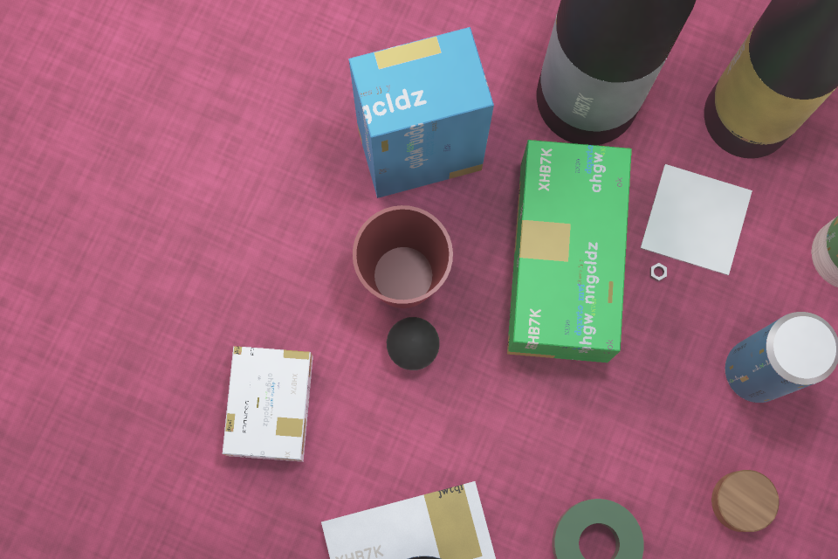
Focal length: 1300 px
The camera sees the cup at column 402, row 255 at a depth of 107.2 centimeters.
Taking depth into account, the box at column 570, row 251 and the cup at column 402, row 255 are 14.6 centimeters apart.
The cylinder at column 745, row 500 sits 101.5 centimeters from the camera.
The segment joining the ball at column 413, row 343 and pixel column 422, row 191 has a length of 14.2 centimeters.
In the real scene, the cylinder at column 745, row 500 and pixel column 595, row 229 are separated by 24.3 centimeters, point to point.
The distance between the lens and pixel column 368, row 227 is 99.9 centimeters.
